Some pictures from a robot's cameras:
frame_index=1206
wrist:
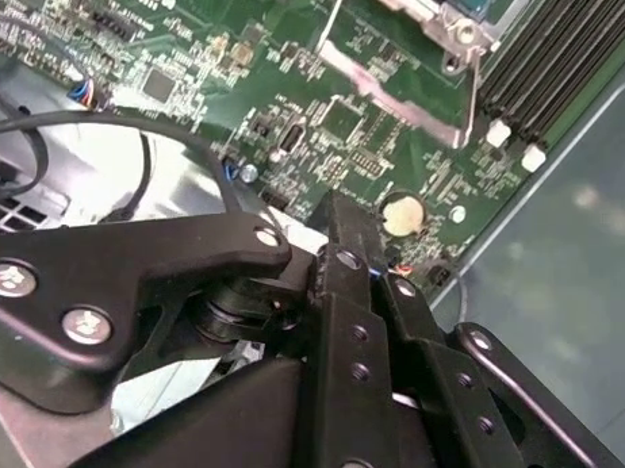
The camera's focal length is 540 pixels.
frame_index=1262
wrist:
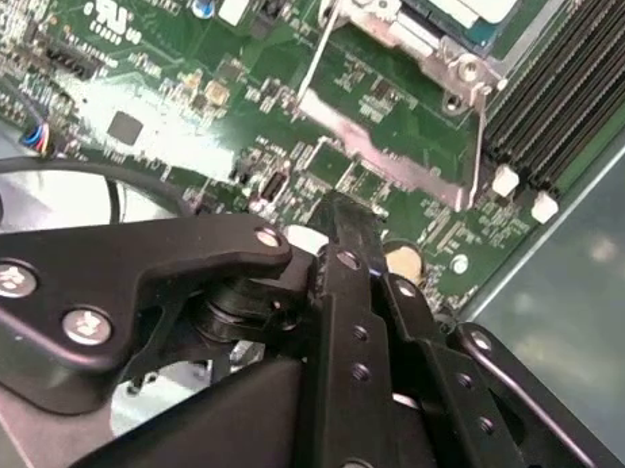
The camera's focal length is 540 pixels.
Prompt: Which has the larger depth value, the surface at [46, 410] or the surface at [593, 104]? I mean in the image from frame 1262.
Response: The surface at [593, 104] is the more distant one.

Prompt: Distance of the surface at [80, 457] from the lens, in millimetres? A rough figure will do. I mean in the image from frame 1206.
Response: Maybe 63 millimeters.

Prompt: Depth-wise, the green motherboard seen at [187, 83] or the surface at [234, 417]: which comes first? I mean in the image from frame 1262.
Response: That would be the surface at [234, 417].

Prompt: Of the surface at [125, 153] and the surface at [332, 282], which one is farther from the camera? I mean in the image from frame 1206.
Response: The surface at [125, 153] is more distant.

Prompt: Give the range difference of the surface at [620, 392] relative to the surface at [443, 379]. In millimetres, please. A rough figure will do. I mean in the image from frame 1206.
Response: 103 millimeters farther.

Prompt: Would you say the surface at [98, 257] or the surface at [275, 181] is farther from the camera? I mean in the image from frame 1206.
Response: the surface at [275, 181]

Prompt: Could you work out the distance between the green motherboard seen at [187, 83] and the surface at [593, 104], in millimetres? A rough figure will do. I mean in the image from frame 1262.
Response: About 154 millimeters apart.

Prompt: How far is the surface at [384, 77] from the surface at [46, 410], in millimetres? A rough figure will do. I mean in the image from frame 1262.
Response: approx 169 millimeters

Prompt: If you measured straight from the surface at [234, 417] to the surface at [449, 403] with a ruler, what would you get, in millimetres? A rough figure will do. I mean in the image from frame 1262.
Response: 37 millimeters or so.

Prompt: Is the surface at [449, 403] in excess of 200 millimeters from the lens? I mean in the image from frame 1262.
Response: nope

